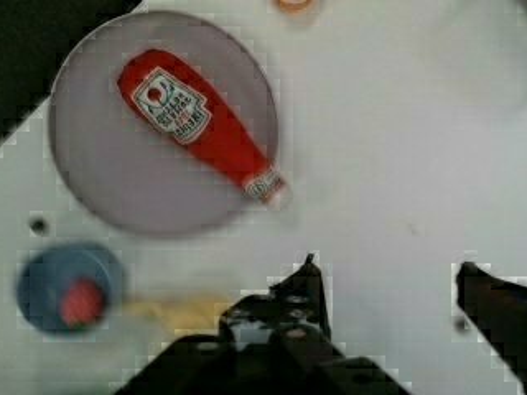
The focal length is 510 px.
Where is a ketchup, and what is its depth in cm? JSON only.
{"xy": [206, 124], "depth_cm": 53.3}
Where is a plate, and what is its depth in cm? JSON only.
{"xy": [102, 180], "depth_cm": 56.2}
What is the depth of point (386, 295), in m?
0.575
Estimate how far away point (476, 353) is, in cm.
57.9
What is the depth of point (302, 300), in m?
0.129
